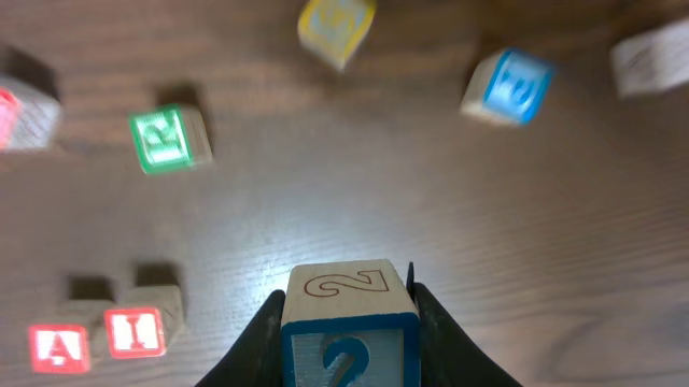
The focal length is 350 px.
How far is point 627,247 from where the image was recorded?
23.6 centimetres

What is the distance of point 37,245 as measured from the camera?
0.220 metres

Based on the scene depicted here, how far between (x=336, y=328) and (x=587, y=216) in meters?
0.230

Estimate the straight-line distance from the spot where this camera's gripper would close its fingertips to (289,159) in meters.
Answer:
0.139

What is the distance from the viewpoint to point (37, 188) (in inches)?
8.45

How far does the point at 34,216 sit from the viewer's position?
0.218m

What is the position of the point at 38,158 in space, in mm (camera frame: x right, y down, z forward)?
(-186, -20, 212)

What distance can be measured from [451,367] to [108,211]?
0.230 metres

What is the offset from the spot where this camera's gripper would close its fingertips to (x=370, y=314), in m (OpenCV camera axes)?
(0.006, -0.009, -0.022)

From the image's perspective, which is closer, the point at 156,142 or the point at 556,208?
the point at 156,142

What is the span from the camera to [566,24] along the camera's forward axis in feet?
0.693

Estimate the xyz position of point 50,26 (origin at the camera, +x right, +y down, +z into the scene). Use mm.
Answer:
(-168, -96, 200)

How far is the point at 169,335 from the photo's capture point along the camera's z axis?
0.687 feet

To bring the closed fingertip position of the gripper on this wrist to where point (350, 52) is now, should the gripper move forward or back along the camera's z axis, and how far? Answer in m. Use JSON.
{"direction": "forward", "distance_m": 0.087}

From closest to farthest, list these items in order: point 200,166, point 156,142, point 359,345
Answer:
point 359,345, point 156,142, point 200,166

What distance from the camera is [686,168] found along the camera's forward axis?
22.9 centimetres

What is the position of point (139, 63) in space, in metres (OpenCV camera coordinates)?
(-0.120, -0.076, 0.205)

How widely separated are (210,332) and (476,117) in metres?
0.224

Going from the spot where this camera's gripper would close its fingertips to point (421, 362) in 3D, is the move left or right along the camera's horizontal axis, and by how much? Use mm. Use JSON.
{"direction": "right", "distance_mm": 19}

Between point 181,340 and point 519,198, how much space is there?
24.5cm

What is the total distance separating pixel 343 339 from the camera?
0.072 metres

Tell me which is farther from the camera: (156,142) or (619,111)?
(619,111)

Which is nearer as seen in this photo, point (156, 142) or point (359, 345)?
point (359, 345)

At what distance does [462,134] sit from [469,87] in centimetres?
2.9

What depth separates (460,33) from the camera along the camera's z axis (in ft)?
0.688

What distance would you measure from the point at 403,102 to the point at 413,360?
16.8 centimetres

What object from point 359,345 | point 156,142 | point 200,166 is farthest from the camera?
point 200,166
